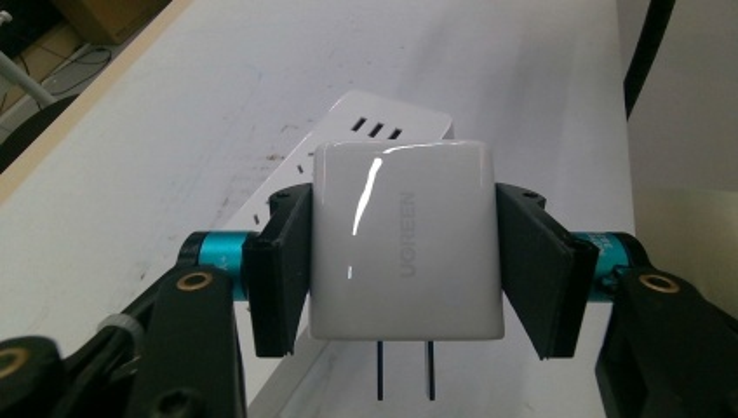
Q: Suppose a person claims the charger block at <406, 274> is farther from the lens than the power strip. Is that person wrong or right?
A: wrong
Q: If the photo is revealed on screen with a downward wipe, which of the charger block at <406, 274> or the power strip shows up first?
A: the power strip
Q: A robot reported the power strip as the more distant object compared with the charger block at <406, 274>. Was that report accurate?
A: yes
